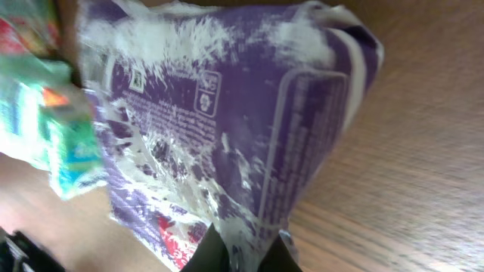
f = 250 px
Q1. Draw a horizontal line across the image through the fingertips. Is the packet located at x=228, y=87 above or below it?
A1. above

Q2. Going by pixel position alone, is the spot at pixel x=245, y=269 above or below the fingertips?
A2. below

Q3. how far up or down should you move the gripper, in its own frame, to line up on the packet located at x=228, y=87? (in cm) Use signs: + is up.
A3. 5

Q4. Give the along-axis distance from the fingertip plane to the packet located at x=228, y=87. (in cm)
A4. 1

